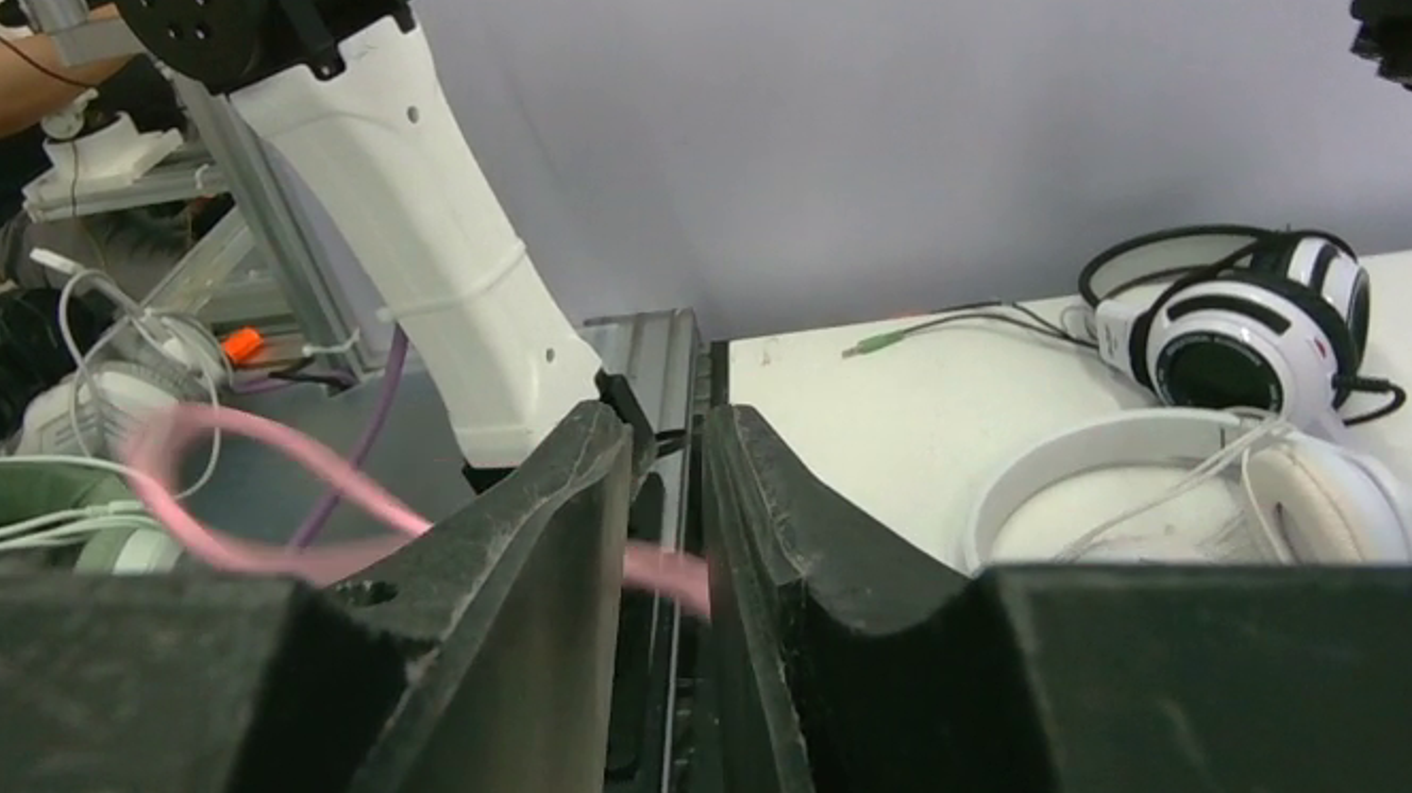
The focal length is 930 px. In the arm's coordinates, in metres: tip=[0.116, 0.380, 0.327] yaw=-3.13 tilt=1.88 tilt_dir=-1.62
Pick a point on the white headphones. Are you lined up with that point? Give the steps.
White headphones: at (1330, 511)
Going straight down, the gripper lands: below the picture
Error right in the picture ≈ 0.248 m
Error up in the picture ≈ 0.176 m
Picture right, in the arm's axes = (cos(yaw), sin(yaw)) = (cos(-3.13), sin(-3.13)) = (-1.000, -0.012)
Picture up, in the arm's axes = (-sin(yaw), cos(yaw)) = (0.012, -1.000)
Move = error right × picture right + error up × picture up = 0.248 × (-1.000, -0.012) + 0.176 × (0.012, -1.000) = (-0.246, -0.179) m
New position = tip + move = (0.116, 0.380) + (-0.246, -0.179) = (-0.130, 0.201) m
Length of the move = √((-0.246)² + (-0.179)²) = 0.304 m
Lined up (within 0.02 m)? 0.304 ≥ 0.02, so no
